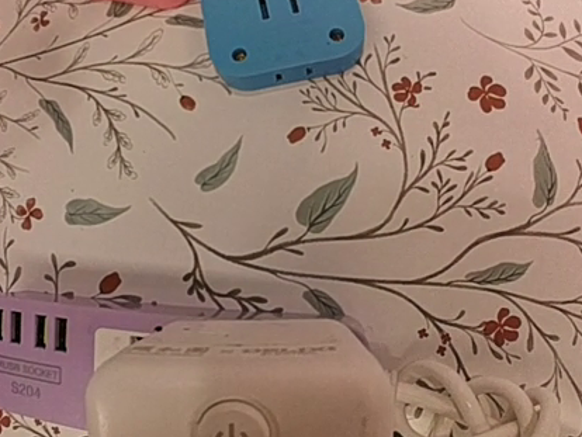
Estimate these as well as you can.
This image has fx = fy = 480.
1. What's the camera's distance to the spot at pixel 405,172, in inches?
7.4 inches
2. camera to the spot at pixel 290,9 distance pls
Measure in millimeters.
185 millimeters
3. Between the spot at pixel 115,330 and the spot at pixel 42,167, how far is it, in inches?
3.7 inches
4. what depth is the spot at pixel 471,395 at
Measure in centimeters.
15.6 centimeters
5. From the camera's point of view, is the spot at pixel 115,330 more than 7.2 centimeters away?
yes
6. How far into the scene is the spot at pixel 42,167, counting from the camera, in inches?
8.0 inches
